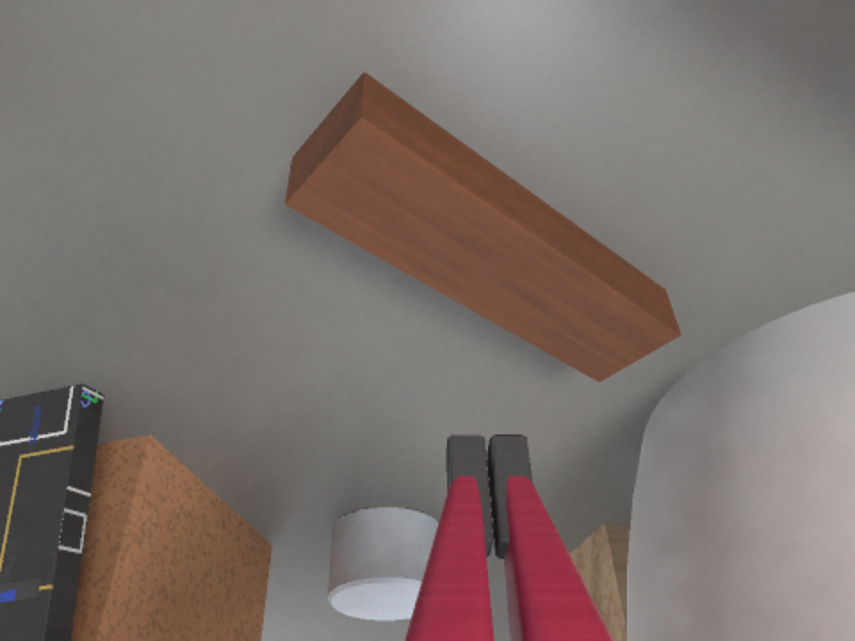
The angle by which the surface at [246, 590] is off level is 90 degrees.
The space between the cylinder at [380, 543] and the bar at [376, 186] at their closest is 121 mm.
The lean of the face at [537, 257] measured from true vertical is 90 degrees.
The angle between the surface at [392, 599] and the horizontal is 0 degrees.
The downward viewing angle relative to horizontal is 40 degrees.
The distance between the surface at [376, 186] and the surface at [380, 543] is 177 mm.
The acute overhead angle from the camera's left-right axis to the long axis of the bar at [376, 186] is 41 degrees.
